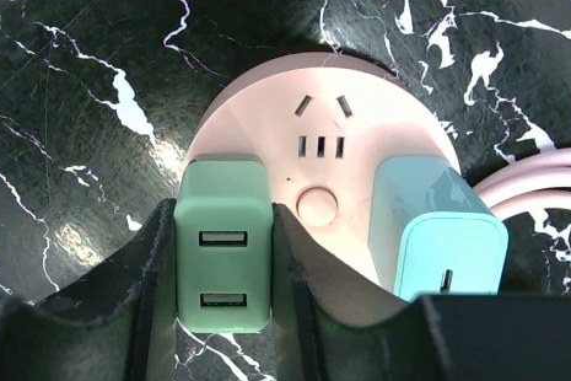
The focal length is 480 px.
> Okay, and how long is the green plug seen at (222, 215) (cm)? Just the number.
5.3
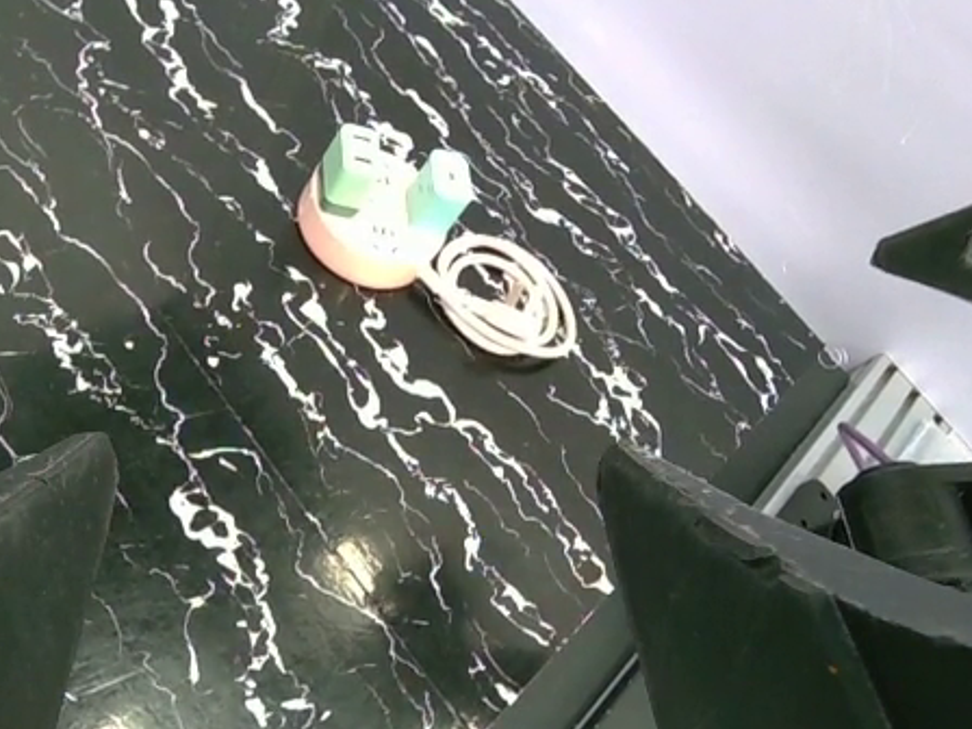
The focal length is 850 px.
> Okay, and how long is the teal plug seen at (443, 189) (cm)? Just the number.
5.3
